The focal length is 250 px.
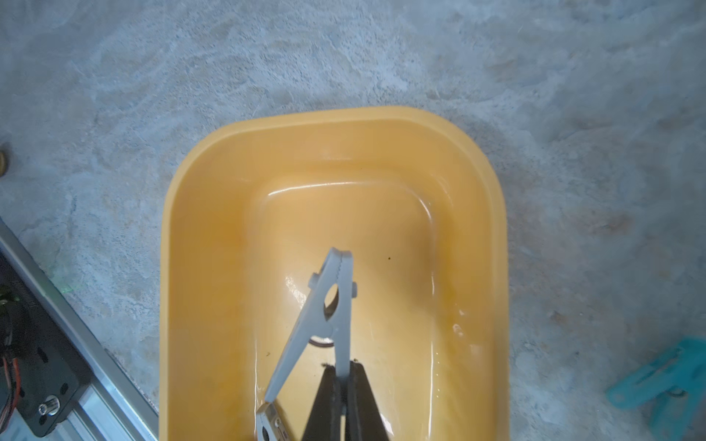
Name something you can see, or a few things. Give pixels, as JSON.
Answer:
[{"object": "shallow yellow plastic box", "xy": [343, 115]}]

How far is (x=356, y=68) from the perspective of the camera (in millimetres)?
182

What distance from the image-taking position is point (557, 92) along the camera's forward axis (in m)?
0.155

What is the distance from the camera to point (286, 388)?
180 mm

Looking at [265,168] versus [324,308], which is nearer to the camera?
[324,308]

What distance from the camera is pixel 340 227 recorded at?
0.569ft

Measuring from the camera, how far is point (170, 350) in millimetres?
131

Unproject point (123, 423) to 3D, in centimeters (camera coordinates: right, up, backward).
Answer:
(-19.0, -15.3, -21.3)

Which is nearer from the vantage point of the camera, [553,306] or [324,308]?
[324,308]

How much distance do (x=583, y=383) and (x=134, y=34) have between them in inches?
16.68

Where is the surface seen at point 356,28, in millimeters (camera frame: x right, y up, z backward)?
(10, 140, -182)

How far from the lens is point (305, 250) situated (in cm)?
17.8

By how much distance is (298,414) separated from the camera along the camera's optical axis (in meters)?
0.178

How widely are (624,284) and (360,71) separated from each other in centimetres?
20.9

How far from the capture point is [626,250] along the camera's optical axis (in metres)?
0.146

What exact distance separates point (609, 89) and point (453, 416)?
0.678 feet

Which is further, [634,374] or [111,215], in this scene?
[111,215]

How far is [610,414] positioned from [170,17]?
419 millimetres
